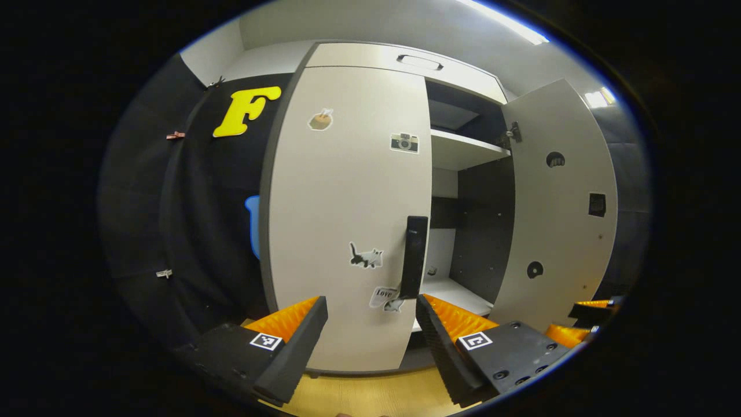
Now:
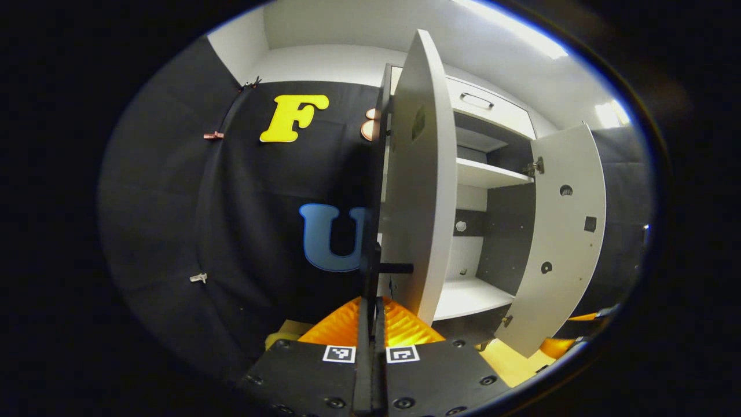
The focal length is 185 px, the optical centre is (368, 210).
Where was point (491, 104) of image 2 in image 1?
[440, 65]
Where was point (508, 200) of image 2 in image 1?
[482, 182]
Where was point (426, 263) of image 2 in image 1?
moved
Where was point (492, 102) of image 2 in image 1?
[443, 64]
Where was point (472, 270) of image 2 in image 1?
[444, 269]
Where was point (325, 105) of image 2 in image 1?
[277, 96]
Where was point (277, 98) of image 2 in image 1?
[233, 94]
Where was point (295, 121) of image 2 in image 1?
[246, 114]
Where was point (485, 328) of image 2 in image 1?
hidden
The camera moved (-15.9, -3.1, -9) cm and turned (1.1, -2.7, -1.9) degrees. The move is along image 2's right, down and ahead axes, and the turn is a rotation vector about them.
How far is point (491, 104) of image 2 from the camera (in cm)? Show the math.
In image 1: (440, 65)
Lens distortion: too large to triangulate
Estimated depth ~ 37.2 cm
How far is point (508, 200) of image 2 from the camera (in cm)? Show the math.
In image 1: (482, 182)
Lens distortion: too large to triangulate
Estimated depth ~ 54.6 cm
